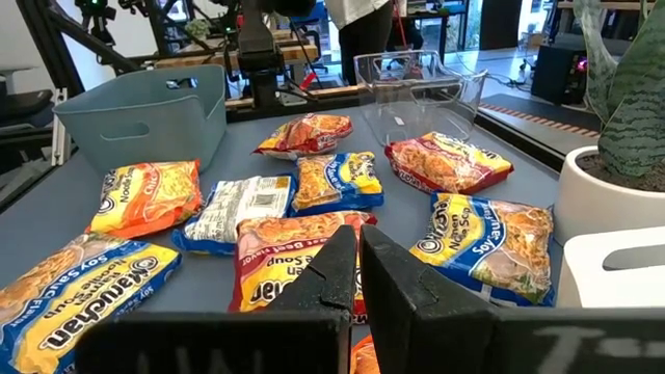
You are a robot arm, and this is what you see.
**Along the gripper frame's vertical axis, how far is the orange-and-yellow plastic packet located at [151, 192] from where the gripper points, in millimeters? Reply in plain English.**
The up/down move of the end effector in its own frame that lines it up with the orange-and-yellow plastic packet located at [151, 192] is 83 millimetres down.

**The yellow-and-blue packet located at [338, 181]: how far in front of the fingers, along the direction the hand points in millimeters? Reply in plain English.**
252 millimetres along the approach axis.

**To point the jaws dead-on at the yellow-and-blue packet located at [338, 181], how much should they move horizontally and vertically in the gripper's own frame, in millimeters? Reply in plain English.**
The sideways and vertical offset from the gripper's axis to the yellow-and-blue packet located at [338, 181] is 3 millimetres left and 71 millimetres down.

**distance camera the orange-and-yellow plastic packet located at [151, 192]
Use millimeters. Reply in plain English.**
The camera is 370 millimetres from the orange-and-yellow plastic packet located at [151, 192].

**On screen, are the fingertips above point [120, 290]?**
Yes.

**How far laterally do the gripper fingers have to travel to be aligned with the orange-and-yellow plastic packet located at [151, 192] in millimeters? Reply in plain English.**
My estimate is 208 millimetres left.

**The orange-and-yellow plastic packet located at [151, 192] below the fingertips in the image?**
No.

